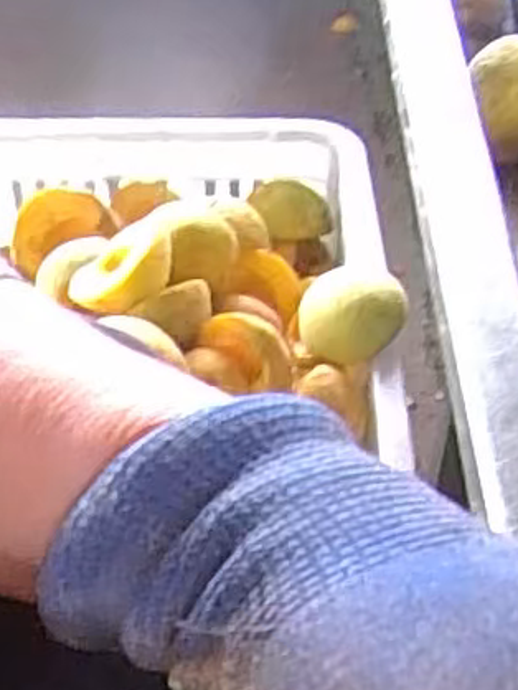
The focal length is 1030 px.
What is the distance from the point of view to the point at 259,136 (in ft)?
2.440

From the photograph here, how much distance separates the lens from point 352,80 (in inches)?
57.49

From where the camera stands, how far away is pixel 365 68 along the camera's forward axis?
1.419 metres

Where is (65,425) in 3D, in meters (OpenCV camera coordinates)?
(-0.031, 0.013, 0.164)

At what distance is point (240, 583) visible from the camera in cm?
13.9

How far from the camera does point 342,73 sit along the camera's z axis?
1.470 metres

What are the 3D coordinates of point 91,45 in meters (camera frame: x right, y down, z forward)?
(-0.276, -0.489, 1.784)

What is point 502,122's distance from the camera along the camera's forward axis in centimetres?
47.4

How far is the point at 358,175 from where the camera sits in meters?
0.750

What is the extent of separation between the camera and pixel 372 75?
4.640 ft

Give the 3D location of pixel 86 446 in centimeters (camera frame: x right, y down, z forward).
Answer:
(-2.7, 1.6, 16.2)

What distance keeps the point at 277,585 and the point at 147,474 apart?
0.029 meters

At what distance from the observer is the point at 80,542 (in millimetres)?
156

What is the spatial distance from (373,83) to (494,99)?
97.0cm
